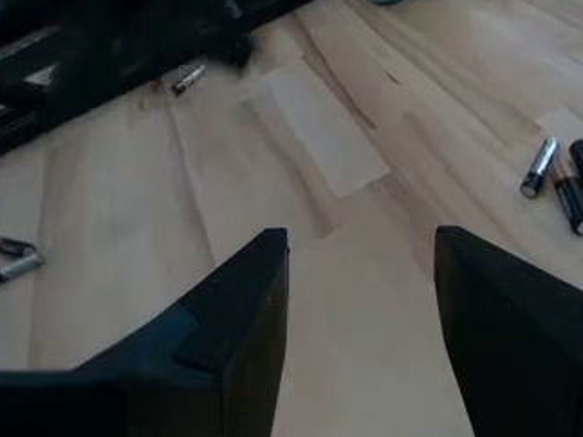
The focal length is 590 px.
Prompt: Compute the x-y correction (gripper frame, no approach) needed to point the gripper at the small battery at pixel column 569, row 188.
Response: Go 13.7 cm right and 7.8 cm down.

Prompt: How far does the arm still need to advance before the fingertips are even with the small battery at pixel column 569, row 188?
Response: Roughly 19.8 cm.

